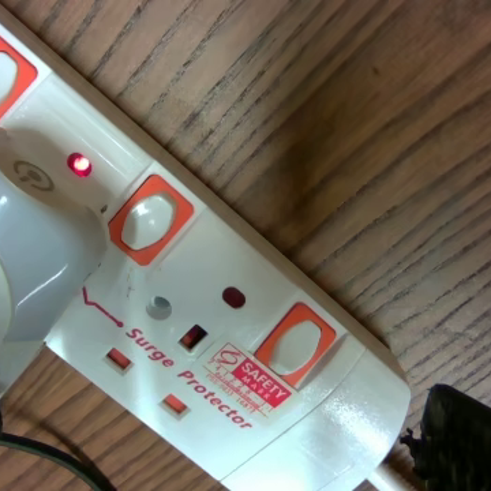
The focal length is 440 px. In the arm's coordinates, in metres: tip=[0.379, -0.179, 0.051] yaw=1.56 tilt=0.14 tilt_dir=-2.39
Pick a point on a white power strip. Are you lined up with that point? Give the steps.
White power strip: pixel (201, 329)
Spot straight below the gripper: (221, 333)
Error right in the picture ≈ -0.006 m
Error up in the picture ≈ 0.001 m
Picture right, in the arm's axes = (cos(yaw), sin(yaw)) = (cos(1.56), sin(1.56)) = (0.011, 1.000)
Picture up, in the arm's axes = (-sin(yaw), cos(yaw)) = (-1.000, 0.011)
Move = error right * picture right + error up * picture up = -0.006 * (0.011, 1.000) + 0.001 * (-1.000, 0.011) = (-0.001, -0.006) m
New position = tip + move = (0.379, -0.179) + (-0.001, -0.006) = (0.378, -0.185) m
Length of the move = sqrt((-0.001)^2 + (-0.006)^2) = 0.006 m
Lined up (within 0.02 m)? 0.006 < 0.02, so yes
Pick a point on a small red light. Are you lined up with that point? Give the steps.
Small red light: pixel (79, 162)
Spot straight below the gripper: (221, 333)
Error right in the picture ≈ -0.038 m
Error up in the picture ≈ 0.047 m
Picture right, in the arm's axes = (cos(yaw), sin(yaw)) = (cos(1.56), sin(1.56)) = (0.011, 1.000)
Picture up, in the arm's axes = (-sin(yaw), cos(yaw)) = (-1.000, 0.011)
Move = error right * picture right + error up * picture up = -0.038 * (0.011, 1.000) + 0.047 * (-1.000, 0.011) = (-0.047, -0.037) m
New position = tip + move = (0.379, -0.179) + (-0.047, -0.037) = (0.332, -0.216) m
Length of the move = sqrt((-0.047)^2 + (-0.037)^2) = 0.060 m
Lined up (within 0.02 m)? 0.060 >= 0.02, so no
